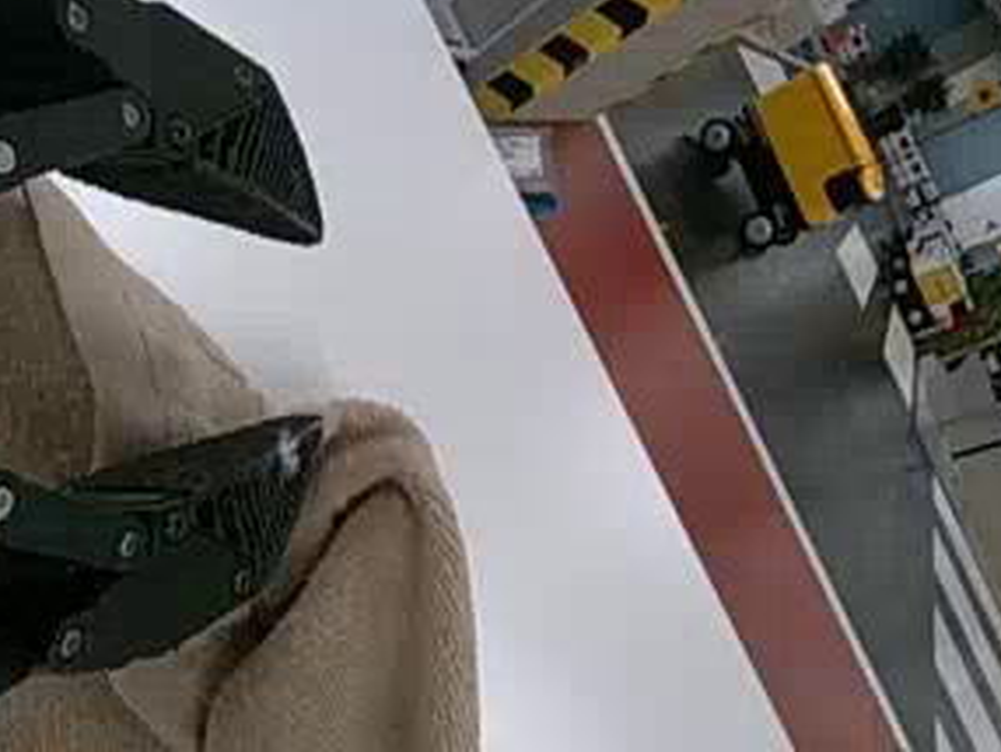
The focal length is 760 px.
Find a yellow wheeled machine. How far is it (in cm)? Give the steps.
Pixel: (799, 145)
Opposite edges: (760, 98), (821, 220)
Size in the image = sqrt((821 - 760)**2 + (220 - 98)**2) = 136 px
Actual size ~ 68.9 cm
Depth = focal length * actual size / size in the image = 760 * 68.9 / 136 = 385.0 cm
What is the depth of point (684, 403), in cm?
266.0
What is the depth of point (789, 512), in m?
3.102
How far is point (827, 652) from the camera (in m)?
2.864
